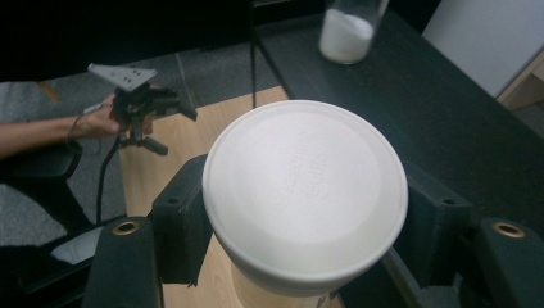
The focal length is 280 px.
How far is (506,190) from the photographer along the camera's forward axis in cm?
34.1

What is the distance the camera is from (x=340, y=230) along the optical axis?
0.239 ft

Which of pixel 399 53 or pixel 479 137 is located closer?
pixel 479 137

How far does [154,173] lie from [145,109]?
18.8cm

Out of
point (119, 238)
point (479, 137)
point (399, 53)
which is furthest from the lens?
point (399, 53)

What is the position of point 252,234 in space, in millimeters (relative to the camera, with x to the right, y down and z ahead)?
(-5, 21, 73)

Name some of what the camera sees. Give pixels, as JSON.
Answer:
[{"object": "top shelf", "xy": [411, 102]}]

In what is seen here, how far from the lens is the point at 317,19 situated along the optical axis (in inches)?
21.34

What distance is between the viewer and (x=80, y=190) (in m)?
1.328

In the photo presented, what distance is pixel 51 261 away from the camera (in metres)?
0.574

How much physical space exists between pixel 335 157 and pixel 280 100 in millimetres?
773

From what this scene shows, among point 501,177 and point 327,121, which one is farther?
point 501,177

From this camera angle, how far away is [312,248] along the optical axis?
0.232 ft

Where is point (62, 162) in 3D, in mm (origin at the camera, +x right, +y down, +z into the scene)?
(-413, 15, 548)

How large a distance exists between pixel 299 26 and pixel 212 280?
0.525 m

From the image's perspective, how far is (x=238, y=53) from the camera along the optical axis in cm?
184.6

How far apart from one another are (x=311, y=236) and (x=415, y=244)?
33 millimetres

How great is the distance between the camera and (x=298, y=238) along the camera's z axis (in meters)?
0.072
